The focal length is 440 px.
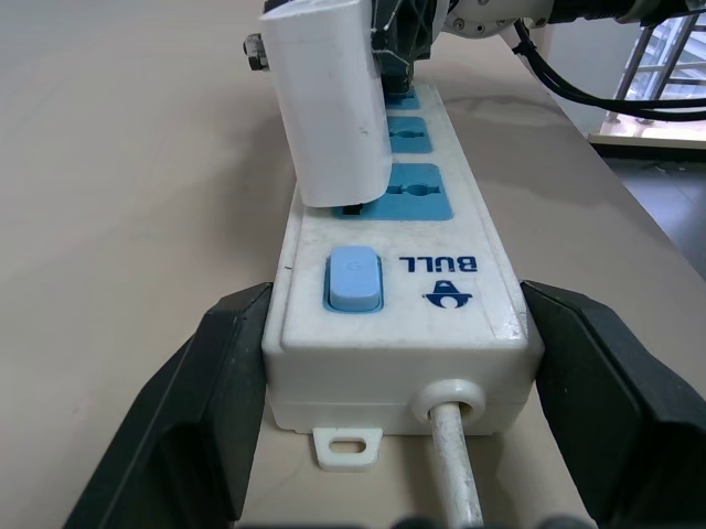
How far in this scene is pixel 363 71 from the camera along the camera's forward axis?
0.092 meters

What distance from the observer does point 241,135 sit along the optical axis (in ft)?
0.720

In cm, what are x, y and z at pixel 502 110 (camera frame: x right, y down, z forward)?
(9.1, -9.5, 26.4)

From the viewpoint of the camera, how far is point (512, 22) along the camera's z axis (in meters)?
0.235

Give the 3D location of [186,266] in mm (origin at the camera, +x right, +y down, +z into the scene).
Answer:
(-56, 0, 146)

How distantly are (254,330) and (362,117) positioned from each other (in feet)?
0.172

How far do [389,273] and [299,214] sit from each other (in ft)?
0.112

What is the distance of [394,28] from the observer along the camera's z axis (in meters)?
0.104

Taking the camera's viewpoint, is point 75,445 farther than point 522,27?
No

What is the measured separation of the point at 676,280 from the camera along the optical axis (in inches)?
6.11

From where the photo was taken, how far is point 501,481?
0.325 feet

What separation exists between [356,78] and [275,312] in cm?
5.2

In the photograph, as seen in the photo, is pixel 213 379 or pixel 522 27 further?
pixel 522 27

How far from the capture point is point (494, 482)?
0.099 meters

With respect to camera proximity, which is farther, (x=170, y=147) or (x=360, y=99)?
(x=170, y=147)

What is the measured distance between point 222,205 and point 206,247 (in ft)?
0.086

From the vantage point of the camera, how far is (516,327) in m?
0.089

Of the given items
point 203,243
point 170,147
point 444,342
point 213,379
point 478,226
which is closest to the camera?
point 213,379

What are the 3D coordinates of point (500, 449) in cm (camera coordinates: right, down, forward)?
(3.6, 4.5, 10.5)

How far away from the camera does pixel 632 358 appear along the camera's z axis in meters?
0.067

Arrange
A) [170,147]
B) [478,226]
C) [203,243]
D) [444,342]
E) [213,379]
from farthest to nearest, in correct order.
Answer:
[170,147] > [203,243] > [478,226] > [444,342] > [213,379]

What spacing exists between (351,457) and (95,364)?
0.241 feet

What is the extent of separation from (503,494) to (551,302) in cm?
4.6
